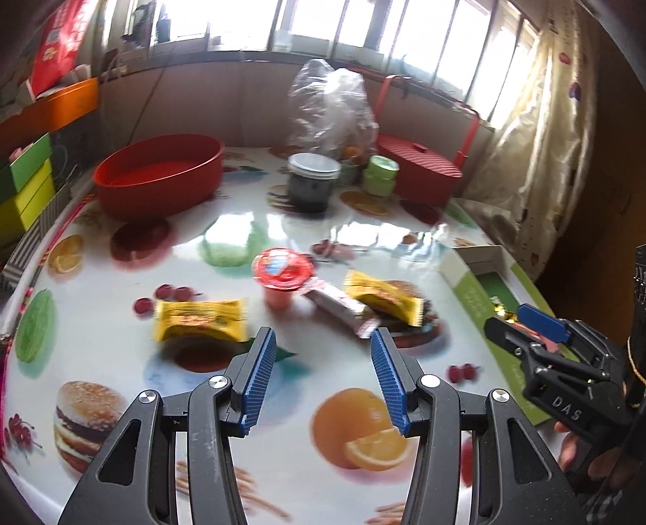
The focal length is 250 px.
Q: Is the dark jar @ column 313, row 182 or the red-lidded jelly cup @ column 283, row 275 the nearer one? Reply in plain English.
A: The red-lidded jelly cup is closer.
Q: Next: depth of the silver-brown wrapped bar @ column 343, row 309 minus depth of the point at column 382, row 368. A rough figure will do. Reply in plain English.
A: I'd say 12 cm.
Q: Is the lidded red basket @ column 420, row 166 nearer the camera than the point at column 226, row 272 is?
A: no
Q: Tell me the distance from the camera to the point at column 212, row 178. A rough figure will do. Reply in plain English.
A: 31 cm or so.
Q: distance from the red-lidded jelly cup @ column 283, row 275 to the silver-brown wrapped bar @ column 343, row 309? A rough figure will do. Reply in plain English.
A: That's roughly 6 cm.
